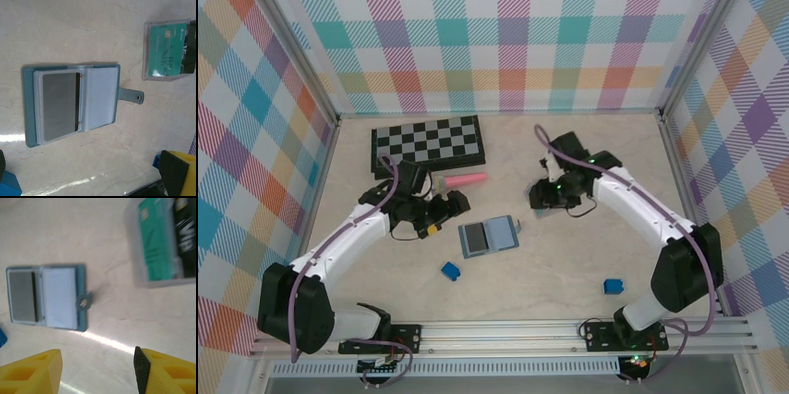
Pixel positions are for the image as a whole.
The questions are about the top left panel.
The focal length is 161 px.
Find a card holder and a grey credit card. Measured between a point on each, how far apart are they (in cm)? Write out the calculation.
Card holder: pixel (71, 106), depth: about 21.9 cm
Grey credit card: pixel (59, 106), depth: about 20.8 cm
Difference in the image plane: about 1.4 cm
Depth difference = 21.9 - 20.8 = 1.1 cm
Straight-line distance = sqrt(difference in the image plane^2 + depth difference^2) = sqrt(1.4^2 + 1.1^2) = 1.8 cm
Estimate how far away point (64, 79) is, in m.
0.203
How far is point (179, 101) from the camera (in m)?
0.448
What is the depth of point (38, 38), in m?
0.183
